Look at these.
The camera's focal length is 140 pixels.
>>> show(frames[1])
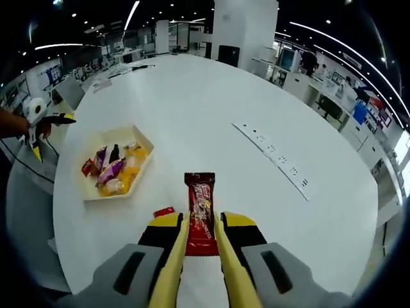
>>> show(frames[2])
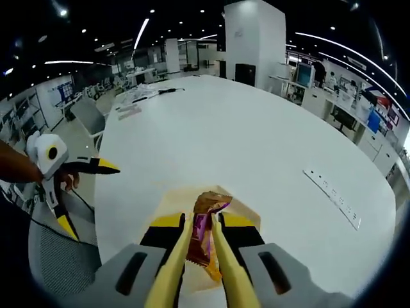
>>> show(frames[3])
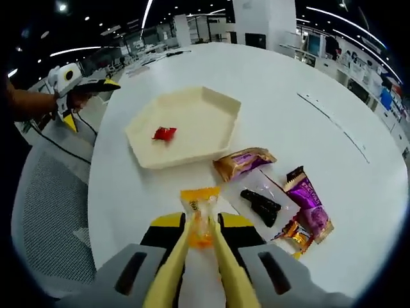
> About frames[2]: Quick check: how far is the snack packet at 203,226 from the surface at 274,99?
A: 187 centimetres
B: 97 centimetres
B
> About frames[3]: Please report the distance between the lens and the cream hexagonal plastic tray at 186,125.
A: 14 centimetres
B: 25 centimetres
B
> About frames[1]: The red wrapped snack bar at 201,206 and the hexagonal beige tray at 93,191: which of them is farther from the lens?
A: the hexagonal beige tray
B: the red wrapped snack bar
A
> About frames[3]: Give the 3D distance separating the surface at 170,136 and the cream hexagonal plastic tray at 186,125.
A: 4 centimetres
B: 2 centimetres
A
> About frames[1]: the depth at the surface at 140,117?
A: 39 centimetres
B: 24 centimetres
A
